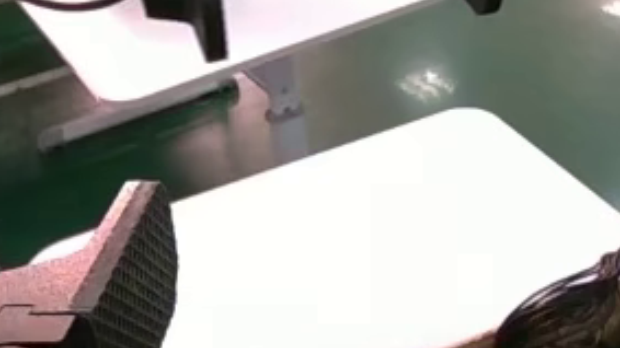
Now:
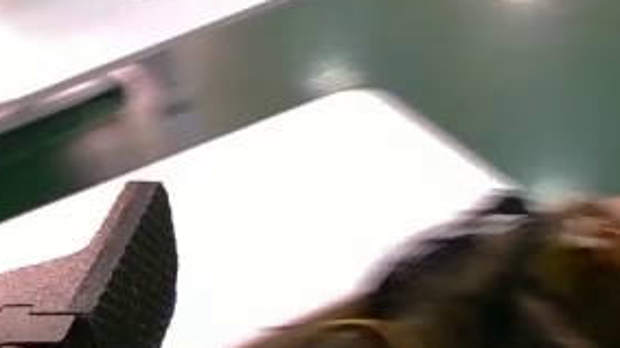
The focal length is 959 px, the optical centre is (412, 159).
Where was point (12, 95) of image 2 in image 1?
[134, 95]
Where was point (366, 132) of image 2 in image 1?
[477, 153]
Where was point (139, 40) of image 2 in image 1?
[255, 47]
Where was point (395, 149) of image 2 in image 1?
[507, 171]
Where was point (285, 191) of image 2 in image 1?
[396, 207]
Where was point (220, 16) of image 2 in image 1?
[335, 27]
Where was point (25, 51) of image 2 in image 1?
[145, 49]
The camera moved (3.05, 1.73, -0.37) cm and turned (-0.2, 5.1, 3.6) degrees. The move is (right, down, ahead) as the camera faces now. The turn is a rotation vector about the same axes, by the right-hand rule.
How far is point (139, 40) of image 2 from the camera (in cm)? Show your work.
In image 1: (255, 47)
Lens distortion: small
Corrected for the turn = (255, 47) rotated by (0.2, -5.1, -3.6) degrees = (159, 54)
Shift in x = 159 - 139 = 20 px
Pixels from centre = 159 - 412 = -253 px
Depth = (focal length * move right - pixels from centre * move ahead) / shift = (959 * 3.05 - (-253) * (-0.37)) / 20 = (2924.95 - 93.61) / 20 = 2831.34 / 20 = 141.6 cm
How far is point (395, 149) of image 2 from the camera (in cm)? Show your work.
In image 1: (507, 171)
Lens distortion: small
Corrected for the turn = (507, 171) rotated by (0.2, -5.1, -3.6) degrees = (422, 164)
Shift in x = 422 - 395 = 27 px
Pixels from centre = 422 - 412 = 10 px
Depth = (focal length * move right - pixels from centre * move ahead) / shift = (959 * 3.05 - 10 * (-0.37)) / 27 = (2924.95 - (-3.7)) / 27 = 2928.65 / 27 = 108.5 cm
